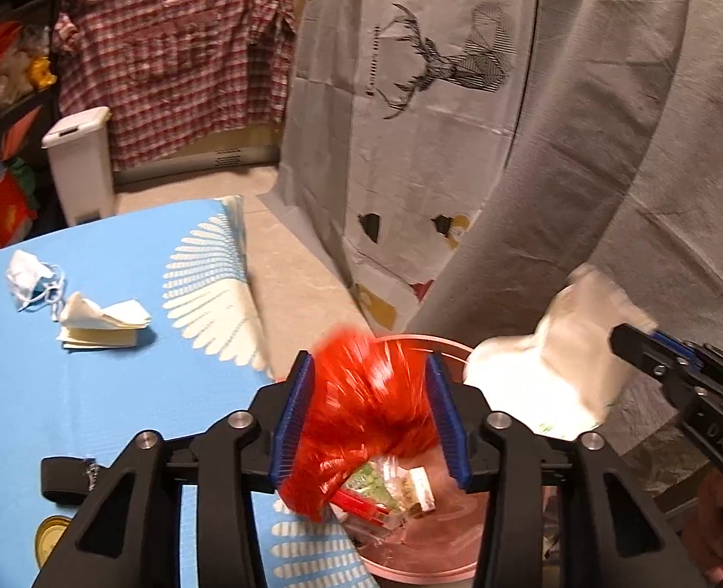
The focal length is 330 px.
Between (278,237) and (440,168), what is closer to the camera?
(440,168)

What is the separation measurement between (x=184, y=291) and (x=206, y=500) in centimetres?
27.0

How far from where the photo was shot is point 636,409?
8.61 inches

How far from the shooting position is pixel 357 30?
429 millimetres

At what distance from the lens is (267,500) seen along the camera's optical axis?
17.0 cm

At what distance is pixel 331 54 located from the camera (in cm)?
58.9

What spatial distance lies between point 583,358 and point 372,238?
0.469 meters

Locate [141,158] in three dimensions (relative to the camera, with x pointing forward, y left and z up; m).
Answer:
(0.826, 0.738, 0.435)

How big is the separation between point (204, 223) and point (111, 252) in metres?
0.126

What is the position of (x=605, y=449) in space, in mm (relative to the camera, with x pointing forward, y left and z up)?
(57, -60, -40)

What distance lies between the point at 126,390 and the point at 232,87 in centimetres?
100.5

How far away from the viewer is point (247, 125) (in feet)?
3.302

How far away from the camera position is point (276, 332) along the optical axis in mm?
659

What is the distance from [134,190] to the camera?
2.992ft

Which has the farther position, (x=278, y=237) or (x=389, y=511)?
(x=278, y=237)

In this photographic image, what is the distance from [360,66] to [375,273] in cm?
38.4

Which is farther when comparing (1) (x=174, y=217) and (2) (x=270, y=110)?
(2) (x=270, y=110)

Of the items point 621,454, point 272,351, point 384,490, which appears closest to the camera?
point 621,454

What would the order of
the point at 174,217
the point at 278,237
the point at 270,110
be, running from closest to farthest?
1. the point at 174,217
2. the point at 278,237
3. the point at 270,110

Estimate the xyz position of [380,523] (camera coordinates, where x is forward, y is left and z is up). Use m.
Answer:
(0.354, -0.023, -0.307)

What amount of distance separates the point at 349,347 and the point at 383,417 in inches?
1.43

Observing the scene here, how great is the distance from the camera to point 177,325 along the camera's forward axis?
0.251 metres

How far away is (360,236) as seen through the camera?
2.020ft
